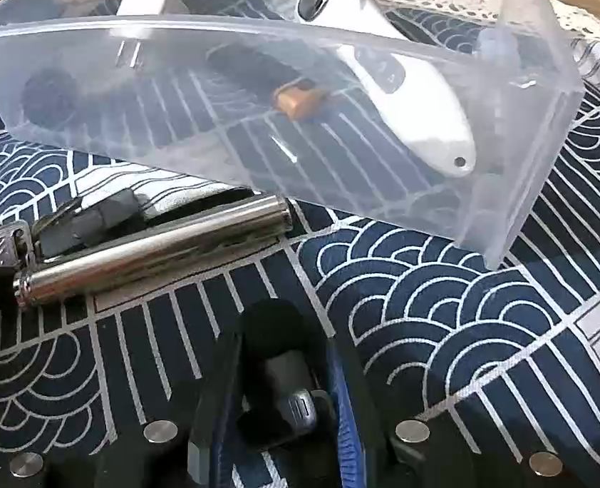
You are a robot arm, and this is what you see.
more distant: point (401, 196) or point (457, 65):
point (401, 196)
measured depth of point (243, 293):
145 mm
viewer distance to point (215, 372):
95 mm
nearest to cam (point (326, 405)|point (57, 125)):
point (326, 405)
point (326, 405) ↔ point (457, 65) distance:
89 mm
depth reading for point (242, 36):
112 mm
point (57, 125) to point (242, 36) dist:
119 mm
point (401, 196) ↔ point (243, 293) distance:
62 mm
